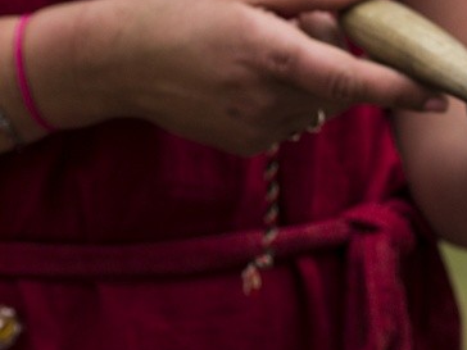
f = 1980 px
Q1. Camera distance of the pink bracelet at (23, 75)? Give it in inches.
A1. 37.2

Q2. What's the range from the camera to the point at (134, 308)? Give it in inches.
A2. 39.1

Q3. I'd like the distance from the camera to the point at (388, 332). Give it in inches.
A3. 40.2

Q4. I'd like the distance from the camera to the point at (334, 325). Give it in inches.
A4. 41.0

